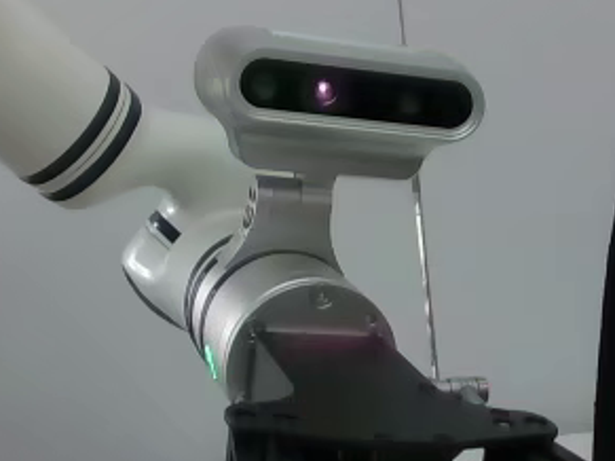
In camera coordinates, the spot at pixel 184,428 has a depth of 32 inches.
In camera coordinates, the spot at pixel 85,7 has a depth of 31 inches.
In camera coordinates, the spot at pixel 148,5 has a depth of 31 inches.
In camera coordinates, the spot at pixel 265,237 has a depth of 18 inches.
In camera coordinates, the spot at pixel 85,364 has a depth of 32 inches.
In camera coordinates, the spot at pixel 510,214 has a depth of 32 inches.
